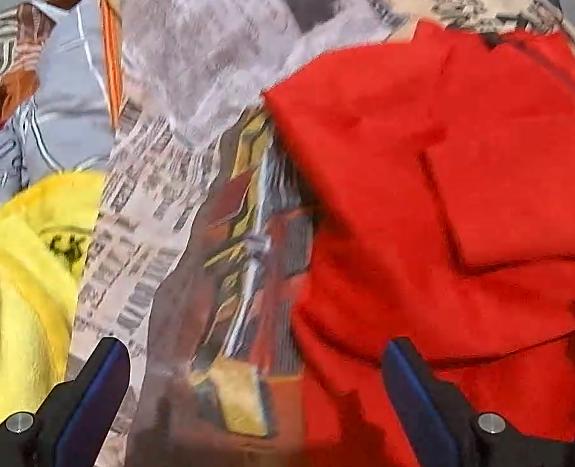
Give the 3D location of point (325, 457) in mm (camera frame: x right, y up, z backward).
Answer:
(20, -104, -161)

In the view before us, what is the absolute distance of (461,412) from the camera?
0.077 meters

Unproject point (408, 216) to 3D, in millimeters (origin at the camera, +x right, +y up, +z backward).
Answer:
(69, 10, -216)

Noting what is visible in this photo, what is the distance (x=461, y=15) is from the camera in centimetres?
38.7

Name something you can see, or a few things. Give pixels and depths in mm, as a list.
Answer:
- red zip-front jacket (510, 226): 201 mm
- newspaper-print bed cover (204, 41): 329 mm

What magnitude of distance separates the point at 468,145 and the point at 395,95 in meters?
0.070

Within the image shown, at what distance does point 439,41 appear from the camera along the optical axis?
338mm

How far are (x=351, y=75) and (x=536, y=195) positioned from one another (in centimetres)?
16.5

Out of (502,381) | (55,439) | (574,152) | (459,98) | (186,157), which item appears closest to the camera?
(55,439)

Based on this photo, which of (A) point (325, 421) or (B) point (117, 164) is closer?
(A) point (325, 421)

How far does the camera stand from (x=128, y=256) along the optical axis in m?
0.236

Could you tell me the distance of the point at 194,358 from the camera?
0.193 metres

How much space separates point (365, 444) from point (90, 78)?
35.9 centimetres

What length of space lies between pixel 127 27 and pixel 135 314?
27.7 cm

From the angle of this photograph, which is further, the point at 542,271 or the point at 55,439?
the point at 542,271

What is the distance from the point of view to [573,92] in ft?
0.861

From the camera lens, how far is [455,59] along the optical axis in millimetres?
284

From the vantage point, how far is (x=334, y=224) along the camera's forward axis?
0.212 meters
